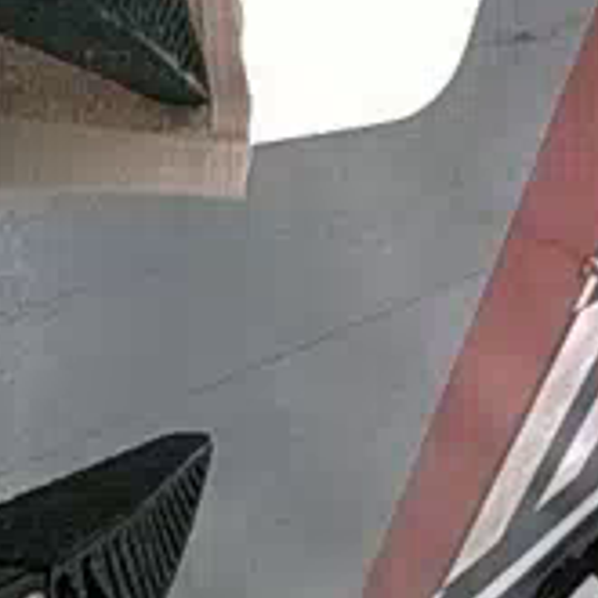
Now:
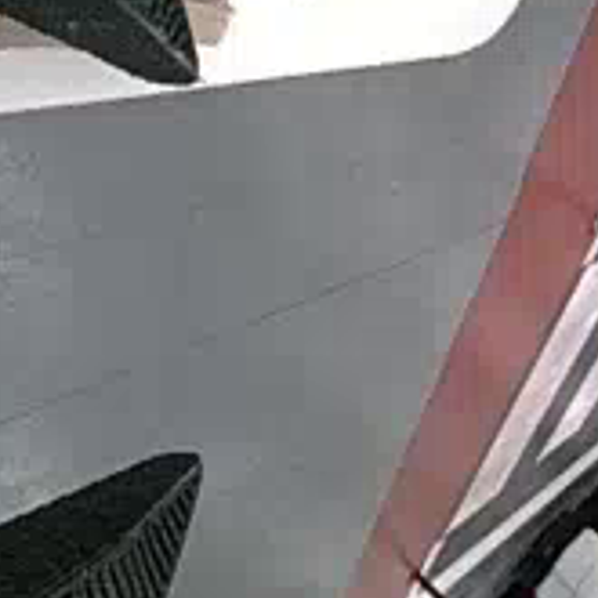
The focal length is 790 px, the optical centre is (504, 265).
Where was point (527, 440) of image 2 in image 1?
[525, 487]
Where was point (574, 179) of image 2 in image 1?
[563, 223]
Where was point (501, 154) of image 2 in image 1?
[488, 200]
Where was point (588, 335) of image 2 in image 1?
[584, 379]
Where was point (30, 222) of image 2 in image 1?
[6, 282]
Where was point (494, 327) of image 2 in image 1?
[487, 374]
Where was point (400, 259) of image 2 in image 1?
[388, 308]
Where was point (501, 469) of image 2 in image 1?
[500, 517]
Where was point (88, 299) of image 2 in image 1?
[67, 357]
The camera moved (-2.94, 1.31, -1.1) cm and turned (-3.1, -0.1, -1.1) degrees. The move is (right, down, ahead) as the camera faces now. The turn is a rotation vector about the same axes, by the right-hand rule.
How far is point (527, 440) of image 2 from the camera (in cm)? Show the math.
Match in image 1: (525, 487)
Lens distortion: small
Corrected for the turn = (525, 487) rotated by (3.1, 0.1, 1.1) degrees = (522, 442)
Parallax in x = 522 - 527 = -5 px, too small to triangulate
Depth ~ 490.5 cm
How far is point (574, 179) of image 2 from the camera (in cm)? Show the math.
Match in image 1: (563, 223)
Lens distortion: small
Corrected for the turn = (563, 223) rotated by (3.1, 0.1, 1.1) degrees = (566, 181)
Parallax in x = 566 - 574 = -8 px, too small to triangulate
Depth ~ 282.1 cm
